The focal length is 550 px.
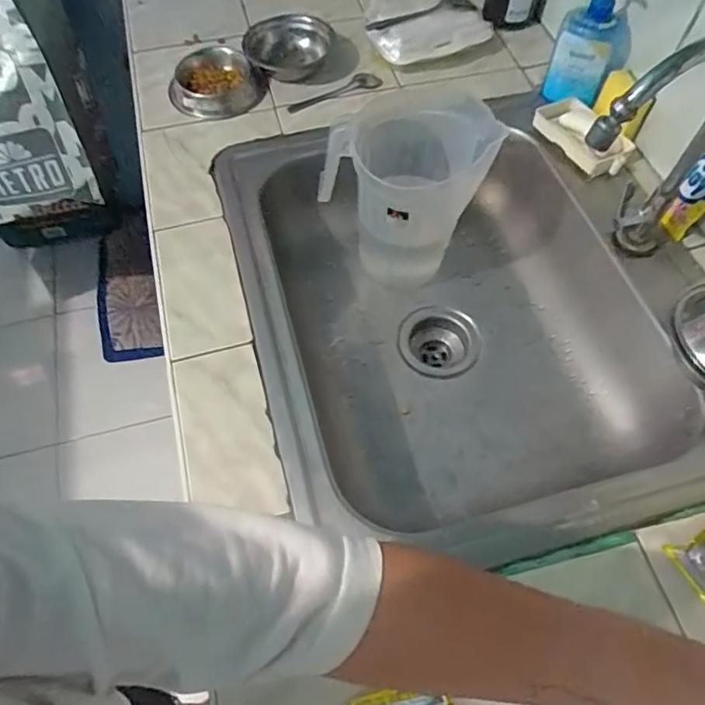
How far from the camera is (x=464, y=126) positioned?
770 mm

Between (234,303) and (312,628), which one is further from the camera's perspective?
(234,303)

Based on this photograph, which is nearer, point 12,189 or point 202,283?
point 202,283

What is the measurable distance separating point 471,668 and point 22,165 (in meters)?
1.114

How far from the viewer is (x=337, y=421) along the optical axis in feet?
2.335

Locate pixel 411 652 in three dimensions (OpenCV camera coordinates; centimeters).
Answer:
(2.8, 14.2, 26.2)

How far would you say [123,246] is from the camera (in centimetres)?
151.9

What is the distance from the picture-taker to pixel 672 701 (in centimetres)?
24.0

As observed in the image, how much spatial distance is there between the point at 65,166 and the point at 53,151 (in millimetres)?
33

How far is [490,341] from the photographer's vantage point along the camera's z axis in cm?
76.7

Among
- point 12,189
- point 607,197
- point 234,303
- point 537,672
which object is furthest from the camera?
point 12,189

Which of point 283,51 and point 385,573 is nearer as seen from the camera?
point 385,573

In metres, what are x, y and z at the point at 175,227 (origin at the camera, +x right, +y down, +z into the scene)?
(-0.223, -0.157, 0.698)

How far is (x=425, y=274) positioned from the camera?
810 millimetres

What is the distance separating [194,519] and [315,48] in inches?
31.09

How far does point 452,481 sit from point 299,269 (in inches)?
14.59

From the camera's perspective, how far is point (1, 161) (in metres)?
1.002

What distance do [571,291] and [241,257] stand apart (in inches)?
17.50

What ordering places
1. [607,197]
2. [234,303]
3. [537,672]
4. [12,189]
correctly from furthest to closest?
[12,189], [607,197], [234,303], [537,672]

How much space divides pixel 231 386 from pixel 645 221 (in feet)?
1.689

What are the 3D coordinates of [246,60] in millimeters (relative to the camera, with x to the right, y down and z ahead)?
(-158, -435, 823)

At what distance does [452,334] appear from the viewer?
78.4cm

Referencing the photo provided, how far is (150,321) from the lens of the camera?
1.454 meters
